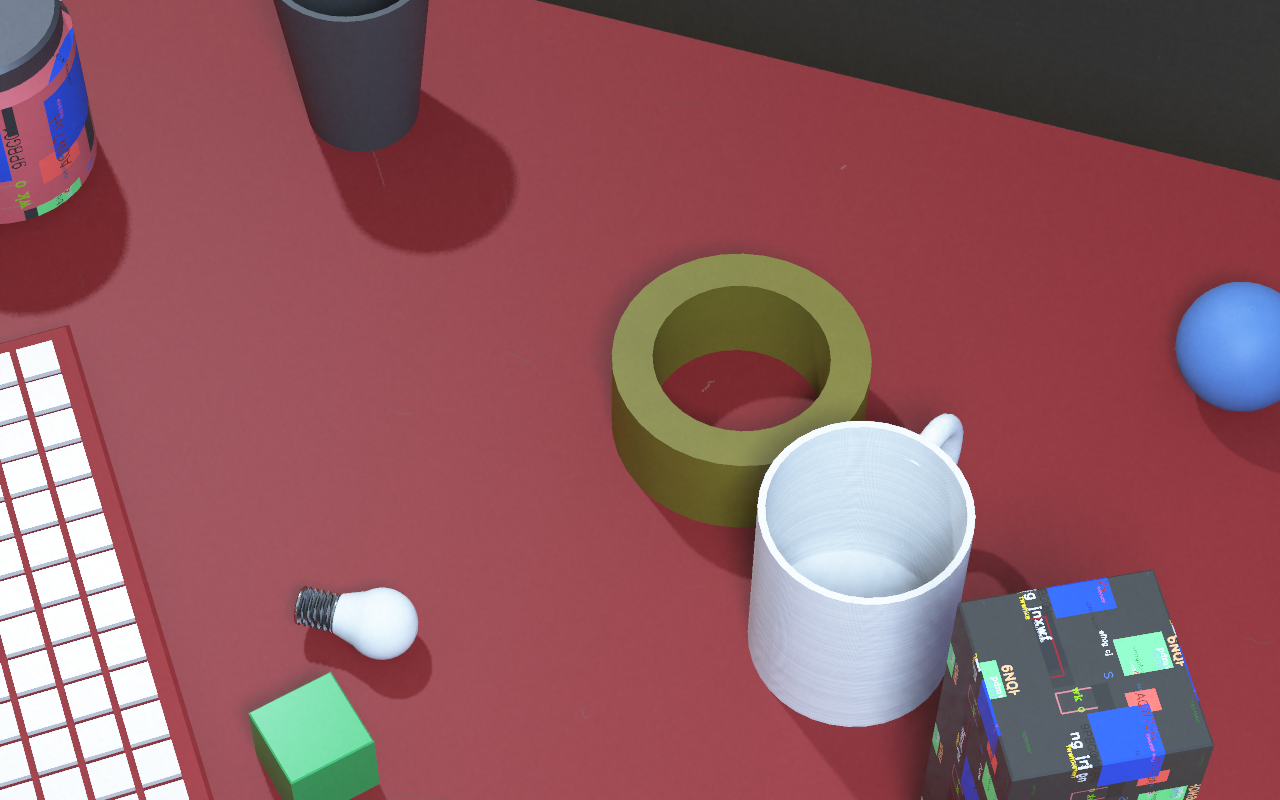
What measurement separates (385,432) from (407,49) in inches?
6.90

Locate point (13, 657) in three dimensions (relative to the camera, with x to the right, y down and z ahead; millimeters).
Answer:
(-257, 106, 1262)

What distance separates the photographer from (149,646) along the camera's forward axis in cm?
126.5

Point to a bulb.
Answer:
[361, 619]

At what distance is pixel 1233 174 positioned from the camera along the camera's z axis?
143.0cm

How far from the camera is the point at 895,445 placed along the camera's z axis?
123.5 cm

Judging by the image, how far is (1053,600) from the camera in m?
1.057

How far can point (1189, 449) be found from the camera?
1.343 metres

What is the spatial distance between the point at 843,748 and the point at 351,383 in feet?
0.910

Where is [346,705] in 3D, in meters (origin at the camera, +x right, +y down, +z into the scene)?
(-0.117, 0.122, 1.225)

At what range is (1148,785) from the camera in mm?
1042

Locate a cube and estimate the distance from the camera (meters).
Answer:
(315, 744), 1.215 meters

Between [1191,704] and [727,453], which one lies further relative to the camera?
[727,453]

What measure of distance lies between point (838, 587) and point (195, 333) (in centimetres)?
31.2

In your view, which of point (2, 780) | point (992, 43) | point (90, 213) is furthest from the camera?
point (992, 43)

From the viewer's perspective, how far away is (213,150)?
143.2cm

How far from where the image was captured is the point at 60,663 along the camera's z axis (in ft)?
4.124

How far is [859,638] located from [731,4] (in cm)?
75.4
